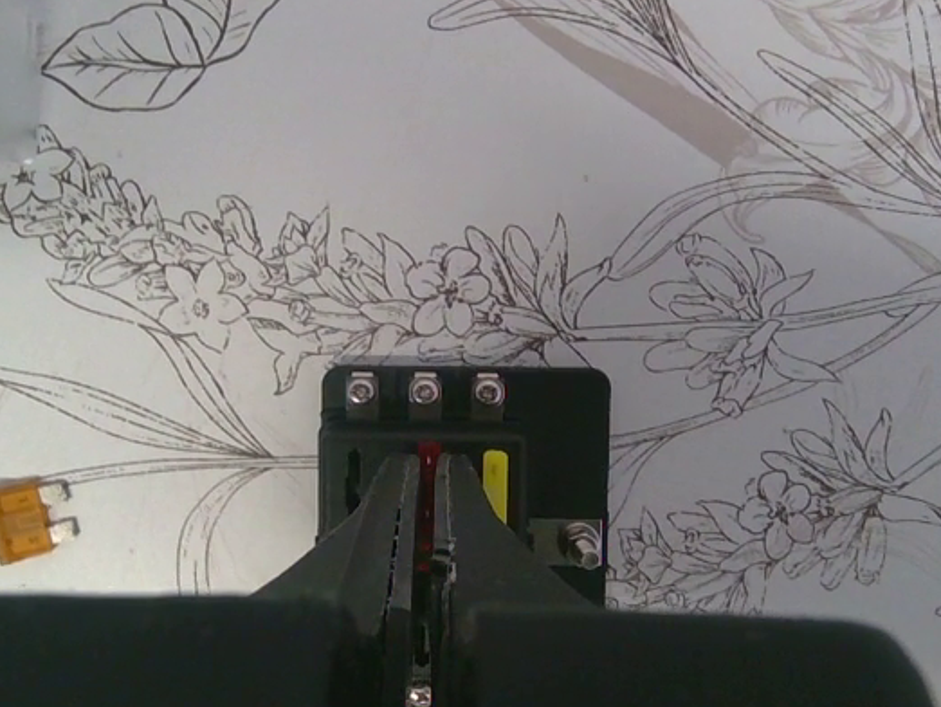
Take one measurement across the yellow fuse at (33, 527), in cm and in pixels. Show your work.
True size ≈ 1.8 cm
Endpoints: (20, 483), (41, 554)
Size in pixels = √((41 - 20)² + (554 - 483)²) = 74 px
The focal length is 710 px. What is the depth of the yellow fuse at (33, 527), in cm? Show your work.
Depth = focal length × true size / size in pixels = 710 × 1.8 / 74 = 17.3 cm
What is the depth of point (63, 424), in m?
0.177
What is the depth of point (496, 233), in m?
0.176
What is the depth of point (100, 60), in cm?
17.3
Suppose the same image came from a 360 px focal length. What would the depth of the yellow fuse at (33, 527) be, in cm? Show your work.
Depth = focal length × true size / size in pixels = 360 × 1.8 / 74 = 8.8 cm
